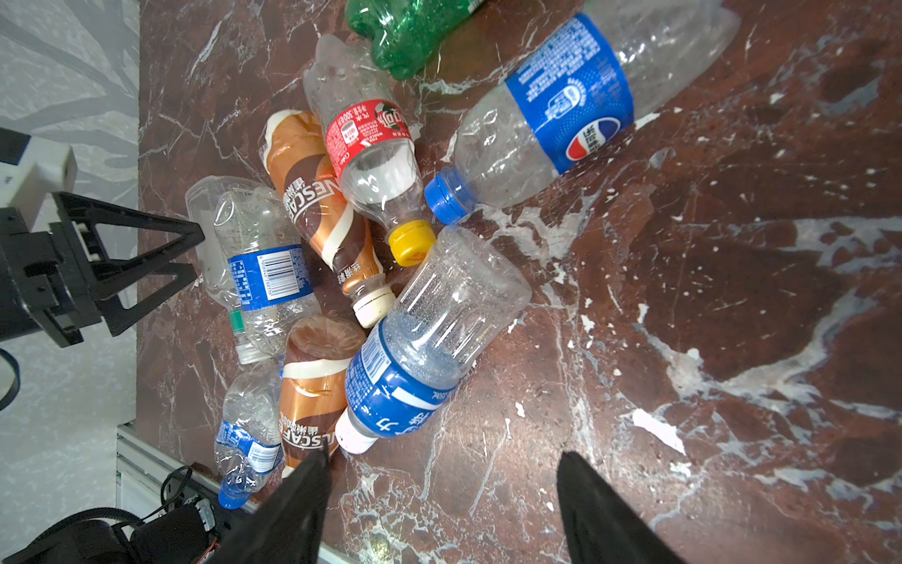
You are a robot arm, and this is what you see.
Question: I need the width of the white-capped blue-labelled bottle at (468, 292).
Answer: 0.056 meters

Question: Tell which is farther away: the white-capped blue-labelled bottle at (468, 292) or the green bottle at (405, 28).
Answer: the green bottle

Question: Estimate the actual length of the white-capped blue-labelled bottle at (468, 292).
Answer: 0.163 meters

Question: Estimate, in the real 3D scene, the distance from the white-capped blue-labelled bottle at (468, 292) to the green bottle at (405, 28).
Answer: 0.167 meters

